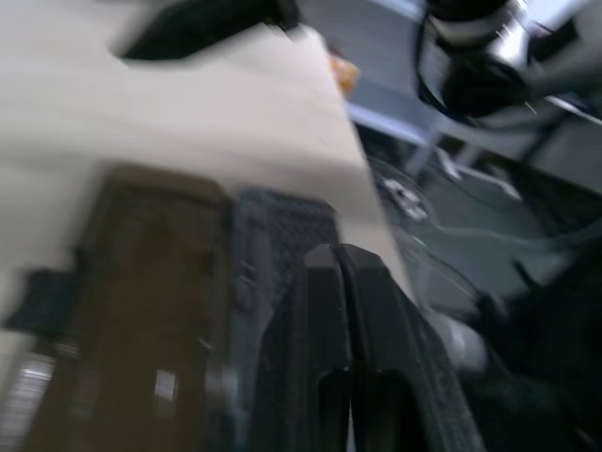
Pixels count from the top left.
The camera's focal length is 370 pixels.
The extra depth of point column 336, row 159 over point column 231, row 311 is 0.167 meters.
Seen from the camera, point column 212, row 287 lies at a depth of 0.211 meters.
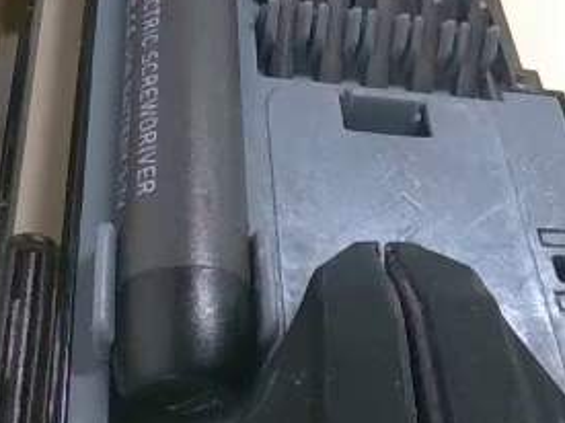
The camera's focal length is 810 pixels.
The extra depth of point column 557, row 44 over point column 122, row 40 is 0.051 meters.
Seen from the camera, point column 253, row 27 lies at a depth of 0.129 meters.
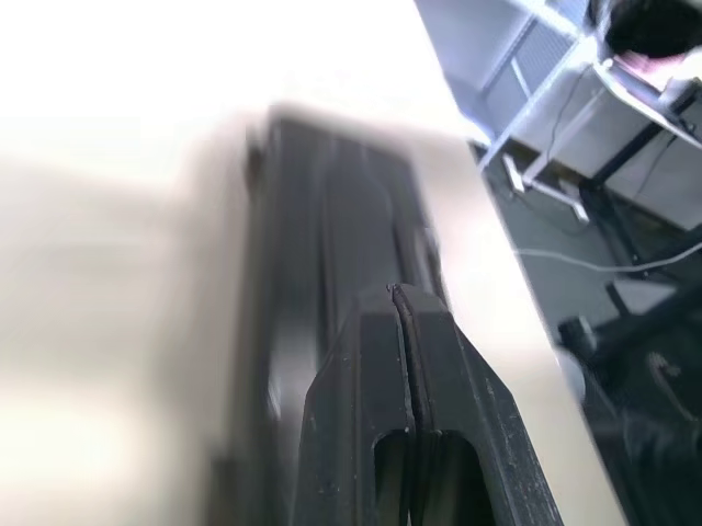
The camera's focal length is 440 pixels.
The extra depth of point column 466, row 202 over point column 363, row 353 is 0.215 meters.
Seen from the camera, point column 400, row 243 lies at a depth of 0.180 meters.
